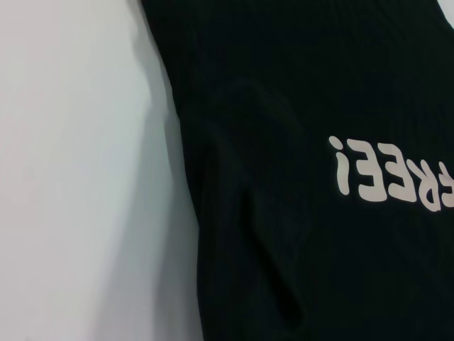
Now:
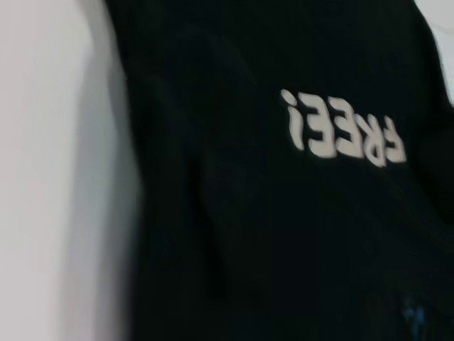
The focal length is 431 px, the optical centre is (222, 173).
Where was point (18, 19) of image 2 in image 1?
[108, 109]
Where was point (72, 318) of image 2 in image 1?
out of view
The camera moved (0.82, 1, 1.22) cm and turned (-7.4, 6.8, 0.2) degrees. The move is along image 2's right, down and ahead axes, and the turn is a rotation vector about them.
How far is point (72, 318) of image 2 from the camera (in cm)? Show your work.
Match in image 1: out of view, so can't triangulate
Estimated depth ≈ 18.1 cm
